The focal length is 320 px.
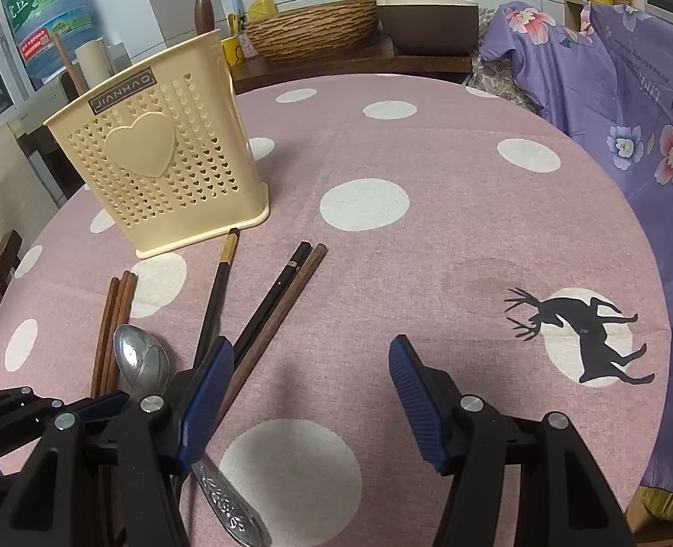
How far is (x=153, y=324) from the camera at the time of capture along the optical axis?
19.9cm

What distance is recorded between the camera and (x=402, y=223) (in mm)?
224

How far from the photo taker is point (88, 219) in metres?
0.333

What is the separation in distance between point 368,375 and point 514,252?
127 mm

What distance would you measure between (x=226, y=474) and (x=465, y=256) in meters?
0.188

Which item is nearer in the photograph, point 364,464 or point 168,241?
point 364,464

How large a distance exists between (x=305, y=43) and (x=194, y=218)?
63.0cm

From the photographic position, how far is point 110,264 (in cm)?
25.6

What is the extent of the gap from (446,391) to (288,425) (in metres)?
0.091

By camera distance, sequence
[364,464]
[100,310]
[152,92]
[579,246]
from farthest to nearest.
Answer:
1. [100,310]
2. [579,246]
3. [152,92]
4. [364,464]

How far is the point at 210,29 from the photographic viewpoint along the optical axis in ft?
0.558

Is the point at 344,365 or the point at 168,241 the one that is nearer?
the point at 344,365

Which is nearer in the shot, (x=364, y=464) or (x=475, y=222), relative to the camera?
(x=364, y=464)

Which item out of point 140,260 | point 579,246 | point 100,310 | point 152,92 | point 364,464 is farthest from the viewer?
point 140,260

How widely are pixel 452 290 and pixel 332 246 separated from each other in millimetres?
88

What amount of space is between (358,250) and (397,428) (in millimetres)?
119

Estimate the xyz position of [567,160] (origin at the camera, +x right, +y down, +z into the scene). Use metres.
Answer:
(0.242, -0.112, 0.250)

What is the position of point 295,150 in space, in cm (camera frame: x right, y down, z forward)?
(-4.3, -13.4, 32.8)

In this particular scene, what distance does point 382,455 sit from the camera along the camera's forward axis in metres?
0.129

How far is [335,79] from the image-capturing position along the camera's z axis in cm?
49.8

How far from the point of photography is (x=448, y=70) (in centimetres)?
56.8

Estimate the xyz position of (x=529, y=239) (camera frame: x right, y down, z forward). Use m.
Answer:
(0.138, -0.022, 0.195)

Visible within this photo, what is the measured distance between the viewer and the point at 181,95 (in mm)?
159
